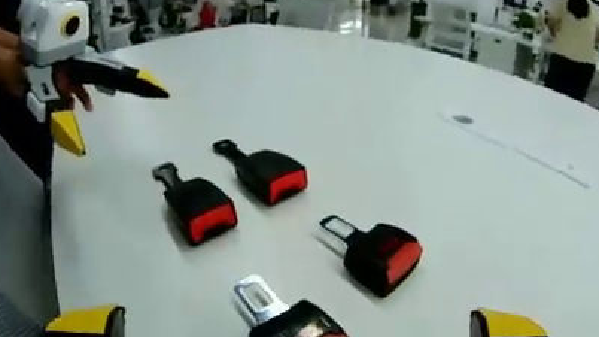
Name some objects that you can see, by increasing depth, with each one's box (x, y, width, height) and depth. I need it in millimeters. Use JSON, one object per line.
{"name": "black red seatbelt buckle", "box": [320, 215, 103, 82], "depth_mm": 214}
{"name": "black red seatbelt buckle", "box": [152, 163, 86, 83], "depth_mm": 260}
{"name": "black red seatbelt buckle", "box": [213, 139, 95, 67], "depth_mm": 303}
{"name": "gray mesh chair", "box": [423, 3, 49, 57], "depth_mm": 2934}

